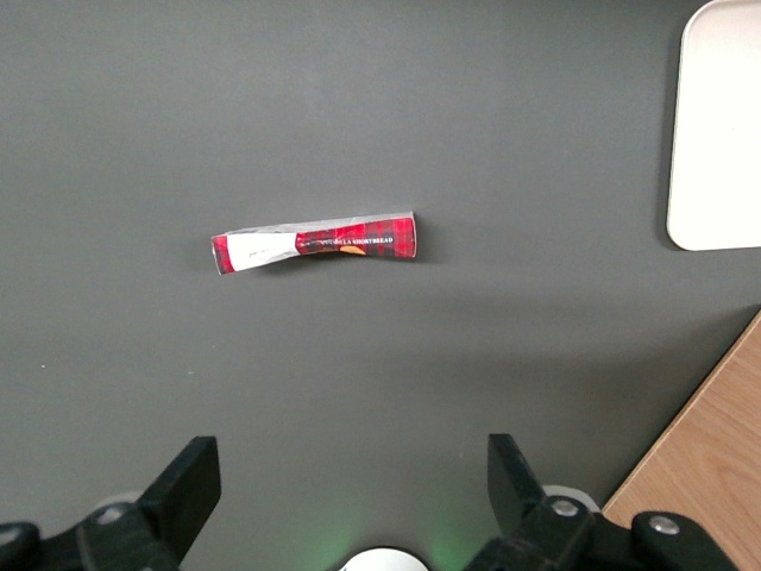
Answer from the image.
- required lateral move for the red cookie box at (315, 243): Left.
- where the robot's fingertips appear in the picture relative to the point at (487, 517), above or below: Above.
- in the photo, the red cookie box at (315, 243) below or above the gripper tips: Above.
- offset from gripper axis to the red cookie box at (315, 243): Left: 5 cm; up: 5 cm.
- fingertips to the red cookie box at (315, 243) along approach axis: 31 cm.
